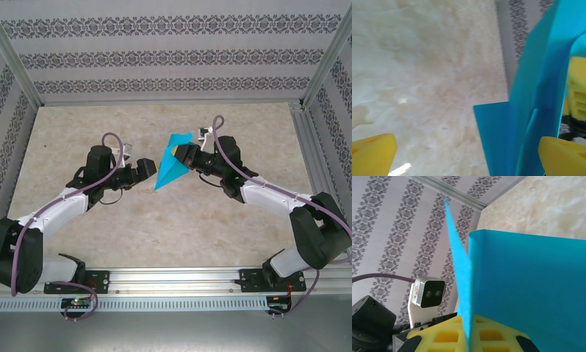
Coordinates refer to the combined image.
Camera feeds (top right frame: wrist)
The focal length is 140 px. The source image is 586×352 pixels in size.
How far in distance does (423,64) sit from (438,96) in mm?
68

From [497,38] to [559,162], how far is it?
60.3 cm

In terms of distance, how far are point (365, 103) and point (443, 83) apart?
0.151 metres

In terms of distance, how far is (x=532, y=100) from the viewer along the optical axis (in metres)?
0.119

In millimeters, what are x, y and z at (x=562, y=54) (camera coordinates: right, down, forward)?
(77, -28, 114)

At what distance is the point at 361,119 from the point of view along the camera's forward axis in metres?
0.176

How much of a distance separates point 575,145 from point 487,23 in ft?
1.788

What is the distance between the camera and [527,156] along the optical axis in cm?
11.5

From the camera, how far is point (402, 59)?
230 mm

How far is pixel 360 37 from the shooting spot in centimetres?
18.3

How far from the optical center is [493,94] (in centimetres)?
51.8

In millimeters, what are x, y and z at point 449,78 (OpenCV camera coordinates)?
(-39, -24, 323)

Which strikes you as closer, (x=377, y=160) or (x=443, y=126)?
(x=377, y=160)

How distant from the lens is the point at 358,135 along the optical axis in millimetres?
172

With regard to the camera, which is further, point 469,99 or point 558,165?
point 469,99

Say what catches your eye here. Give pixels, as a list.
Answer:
- paper (523, 124)

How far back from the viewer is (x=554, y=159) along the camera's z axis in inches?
3.08

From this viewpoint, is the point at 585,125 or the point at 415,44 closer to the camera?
the point at 585,125
